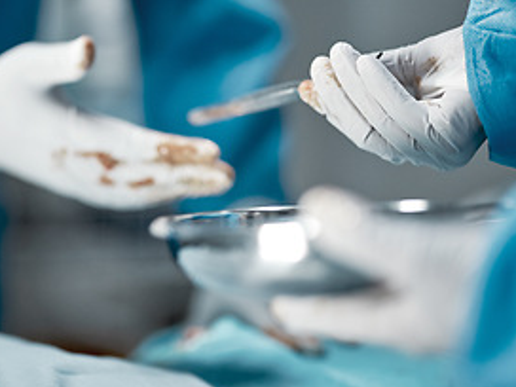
The stainless steel bowl at (x=276, y=249) is how far from the white latex glove at (x=42, y=131) in cm? Answer: Around 19.2 centimeters.
How far is the white latex glove at (x=42, y=131) from me, looking through this camera in cm? Answer: About 61.3 centimeters.
How far back from the lens is the stainless steel bowl at (x=276, y=249) in cm? Answer: 51.0 centimeters, roughly.
What's the 3D distance the surface at (x=289, y=228) to the surface at (x=336, y=76) in cm? Answer: About 10.3 centimeters apart.
Please report the distance between the lens and the surface at (x=336, y=76). Answer in cm. Answer: 43.0 centimeters from the camera.
From the camera's point of view, how much farther is the surface at (x=164, y=298) than the surface at (x=289, y=228) in cm? Answer: Close to 34.9 centimeters.
Quick check: how far is the surface at (x=152, y=160) from the surface at (x=164, y=298) in cm? Answer: I get 30.7 centimeters.
